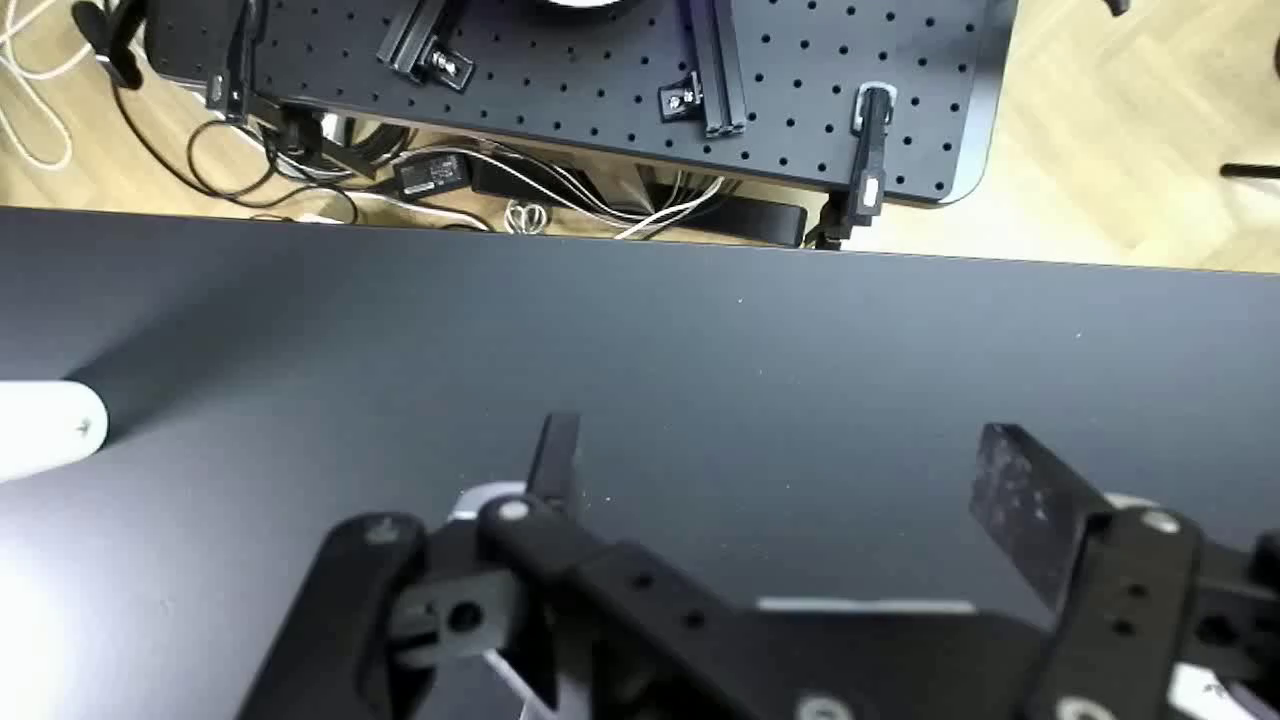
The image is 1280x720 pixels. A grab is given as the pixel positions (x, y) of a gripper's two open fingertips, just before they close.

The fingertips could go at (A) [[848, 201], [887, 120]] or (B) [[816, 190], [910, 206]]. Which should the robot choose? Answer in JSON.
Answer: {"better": "B", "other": "too_narrow"}

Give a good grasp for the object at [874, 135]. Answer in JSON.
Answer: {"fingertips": [[839, 154], [896, 159]]}

